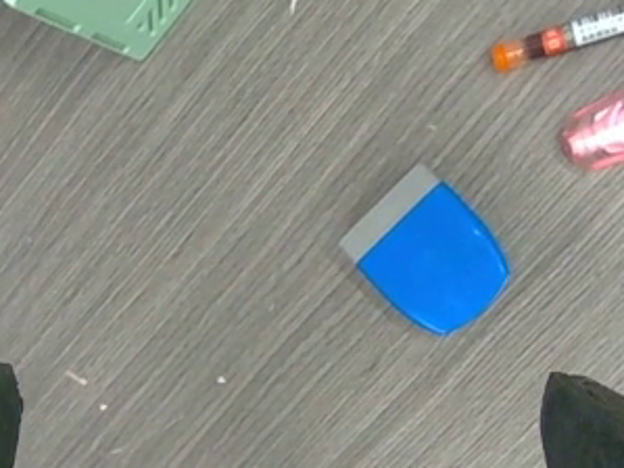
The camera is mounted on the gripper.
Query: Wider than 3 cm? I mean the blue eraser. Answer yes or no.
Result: yes
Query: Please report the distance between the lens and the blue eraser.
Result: Roughly 31.5 cm.
